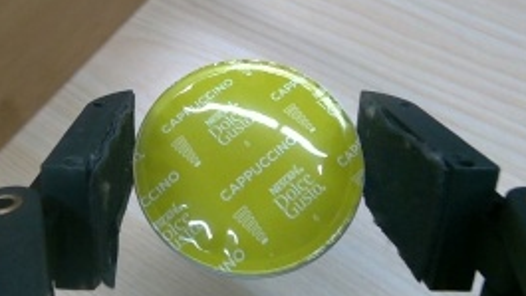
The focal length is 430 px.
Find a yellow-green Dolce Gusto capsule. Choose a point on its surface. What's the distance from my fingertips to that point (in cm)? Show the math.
Where the fingertips would meet: at (241, 126), depth ≈ 11.2 cm
Yellow-green Dolce Gusto capsule: at (249, 169), depth ≈ 8.7 cm
Ahead = object depth - fingertip depth = 8.7 - 11.2 = -2.5 cm
Right of the fingertips ≈ -0.1 cm
Down from the fingertips ≈ 0.7 cm
Total distance = √(ahead² + right² + down²) = √((-2.5)² + (-0.1)² + 0.7²) = 2.6 cm
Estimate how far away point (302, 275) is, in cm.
15.9
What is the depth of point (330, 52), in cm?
21.8
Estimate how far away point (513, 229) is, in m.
0.06
